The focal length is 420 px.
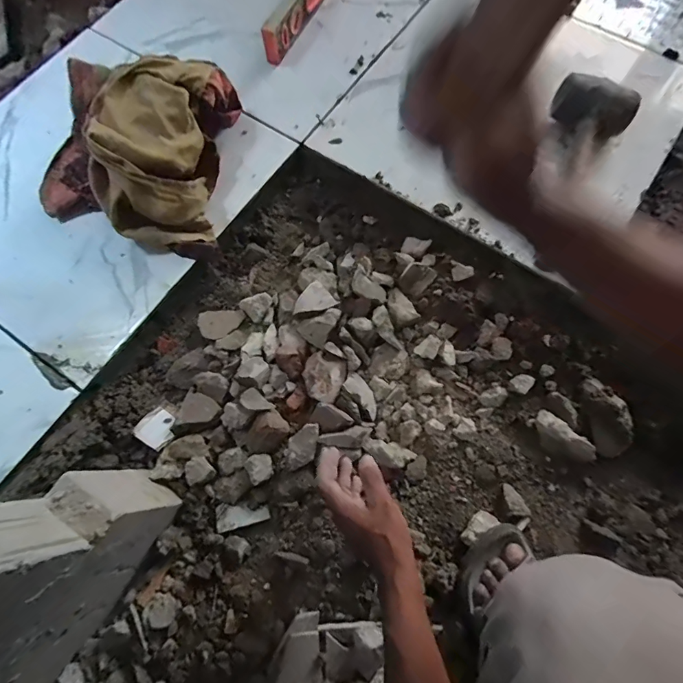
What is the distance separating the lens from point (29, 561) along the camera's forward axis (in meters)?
0.329

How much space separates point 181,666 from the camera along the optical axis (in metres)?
0.516

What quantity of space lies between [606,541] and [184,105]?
82.1 cm

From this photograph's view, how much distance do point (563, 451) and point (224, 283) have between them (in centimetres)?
56.0

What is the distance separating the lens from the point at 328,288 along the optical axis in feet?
2.139

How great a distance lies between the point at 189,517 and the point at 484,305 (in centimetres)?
51.7

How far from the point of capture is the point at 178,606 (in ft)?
1.751

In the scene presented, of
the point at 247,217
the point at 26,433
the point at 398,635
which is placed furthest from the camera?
the point at 247,217

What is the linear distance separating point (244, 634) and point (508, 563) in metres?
0.339

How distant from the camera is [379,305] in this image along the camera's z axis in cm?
61.5

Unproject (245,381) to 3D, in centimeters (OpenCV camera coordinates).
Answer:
(-13.7, 5.8, 59.7)

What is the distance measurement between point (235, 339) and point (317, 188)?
0.285 m

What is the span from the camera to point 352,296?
2.119ft

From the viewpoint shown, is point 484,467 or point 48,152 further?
point 48,152

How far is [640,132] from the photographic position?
688 millimetres

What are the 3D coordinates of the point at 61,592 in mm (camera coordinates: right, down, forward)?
(-266, 239, 396)

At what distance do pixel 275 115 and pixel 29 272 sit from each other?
18.10 inches

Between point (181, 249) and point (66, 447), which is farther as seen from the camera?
point (181, 249)

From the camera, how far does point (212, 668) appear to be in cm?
51.1

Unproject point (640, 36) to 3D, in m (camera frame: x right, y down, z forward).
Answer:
(0.534, -0.547, 0.746)

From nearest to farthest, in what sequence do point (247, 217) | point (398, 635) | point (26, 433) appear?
point (398, 635) < point (26, 433) < point (247, 217)

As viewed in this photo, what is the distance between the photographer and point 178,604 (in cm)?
53.5

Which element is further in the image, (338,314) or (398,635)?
(338,314)
